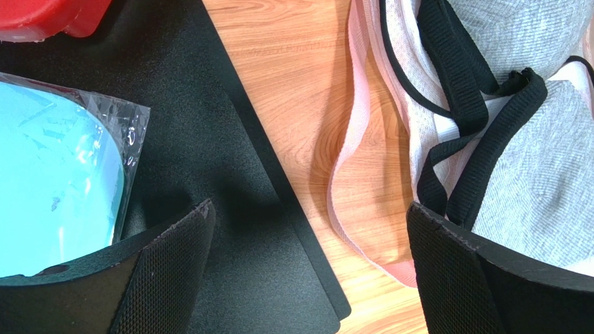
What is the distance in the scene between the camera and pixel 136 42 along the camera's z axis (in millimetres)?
172

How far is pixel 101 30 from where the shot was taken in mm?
168

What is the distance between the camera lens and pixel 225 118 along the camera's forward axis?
0.19 m

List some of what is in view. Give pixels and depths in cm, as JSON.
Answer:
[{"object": "black mat", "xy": [232, 209], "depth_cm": 19.1}]

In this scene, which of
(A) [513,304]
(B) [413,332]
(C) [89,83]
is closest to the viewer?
(A) [513,304]

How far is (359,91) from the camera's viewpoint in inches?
8.10

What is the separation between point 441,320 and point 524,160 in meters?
0.13

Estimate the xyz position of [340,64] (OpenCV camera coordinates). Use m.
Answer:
(0.026, -0.062, 0.201)

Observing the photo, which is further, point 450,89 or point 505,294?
point 450,89

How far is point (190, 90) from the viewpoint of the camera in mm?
181

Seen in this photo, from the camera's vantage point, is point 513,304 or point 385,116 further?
point 385,116

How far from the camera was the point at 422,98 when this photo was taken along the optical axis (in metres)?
0.19

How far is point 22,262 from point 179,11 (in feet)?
0.44

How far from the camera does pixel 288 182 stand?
19.8 centimetres

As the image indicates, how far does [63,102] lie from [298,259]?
0.14 m

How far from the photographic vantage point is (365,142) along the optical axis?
0.21 meters

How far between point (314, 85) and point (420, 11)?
0.235 ft

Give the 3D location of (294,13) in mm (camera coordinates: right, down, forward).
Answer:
(-1, -88, 192)
